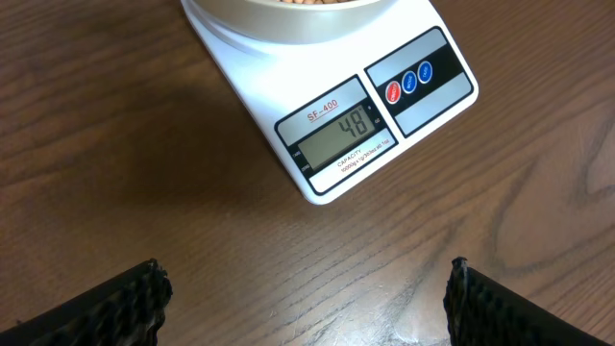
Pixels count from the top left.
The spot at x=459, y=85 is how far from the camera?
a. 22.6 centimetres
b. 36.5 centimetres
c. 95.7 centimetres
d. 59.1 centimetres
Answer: a
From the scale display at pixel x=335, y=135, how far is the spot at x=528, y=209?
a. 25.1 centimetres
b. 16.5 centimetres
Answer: b
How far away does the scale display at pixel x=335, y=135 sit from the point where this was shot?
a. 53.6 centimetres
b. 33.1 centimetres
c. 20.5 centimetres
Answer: c
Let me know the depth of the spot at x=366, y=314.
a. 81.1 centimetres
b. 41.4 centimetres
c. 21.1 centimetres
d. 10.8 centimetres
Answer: c
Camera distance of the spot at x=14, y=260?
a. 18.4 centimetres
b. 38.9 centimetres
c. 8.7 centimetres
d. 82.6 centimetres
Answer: a
